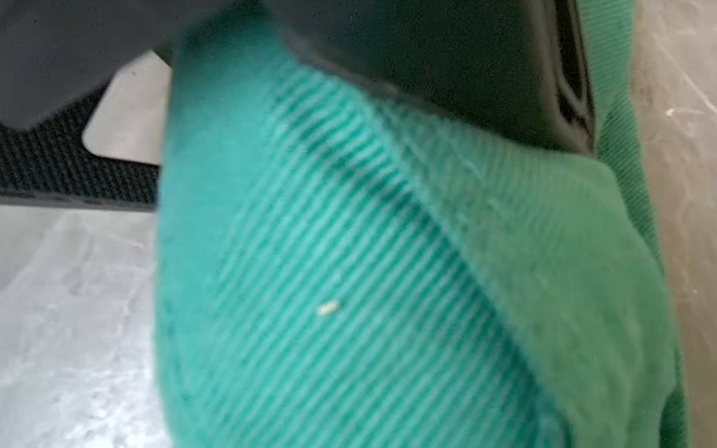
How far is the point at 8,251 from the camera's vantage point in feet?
0.479

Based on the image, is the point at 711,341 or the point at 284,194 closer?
the point at 284,194

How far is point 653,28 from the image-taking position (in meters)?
0.162

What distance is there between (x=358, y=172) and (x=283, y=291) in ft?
0.048

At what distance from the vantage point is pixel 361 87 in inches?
2.25

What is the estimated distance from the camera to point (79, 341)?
138mm

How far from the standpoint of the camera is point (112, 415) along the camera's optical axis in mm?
132

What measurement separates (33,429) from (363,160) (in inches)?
4.68

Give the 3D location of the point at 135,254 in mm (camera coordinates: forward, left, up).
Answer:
(144, 57, -7)

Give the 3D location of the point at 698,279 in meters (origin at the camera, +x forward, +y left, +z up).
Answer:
(0.136, -0.099, -0.015)

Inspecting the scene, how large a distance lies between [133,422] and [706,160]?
0.175 metres

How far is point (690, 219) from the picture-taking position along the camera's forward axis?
0.141 m

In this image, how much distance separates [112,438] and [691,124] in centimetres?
18.3

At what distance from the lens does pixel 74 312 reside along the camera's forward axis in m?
0.140

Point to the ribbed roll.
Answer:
(363, 333)

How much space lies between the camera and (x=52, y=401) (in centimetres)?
13.4

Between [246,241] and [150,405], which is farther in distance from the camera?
[150,405]

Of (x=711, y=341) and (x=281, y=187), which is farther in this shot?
(x=711, y=341)
